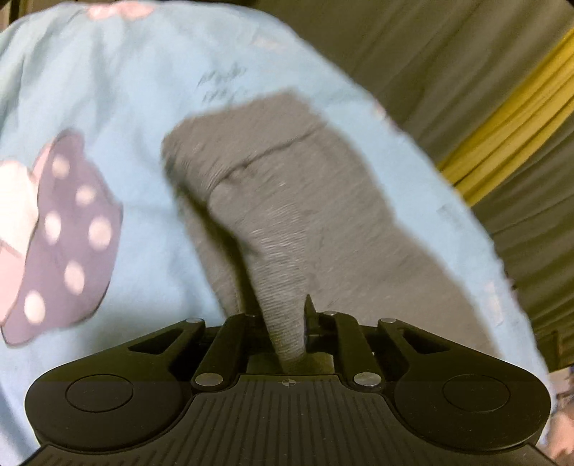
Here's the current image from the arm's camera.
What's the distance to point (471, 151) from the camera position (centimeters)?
89.2 cm
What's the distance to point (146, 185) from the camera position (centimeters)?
16.1 cm
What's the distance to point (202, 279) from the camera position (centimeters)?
14.9 cm
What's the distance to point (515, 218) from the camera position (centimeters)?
92.3 cm
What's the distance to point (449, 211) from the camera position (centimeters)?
42.6 cm
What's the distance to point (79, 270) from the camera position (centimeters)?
11.3 cm
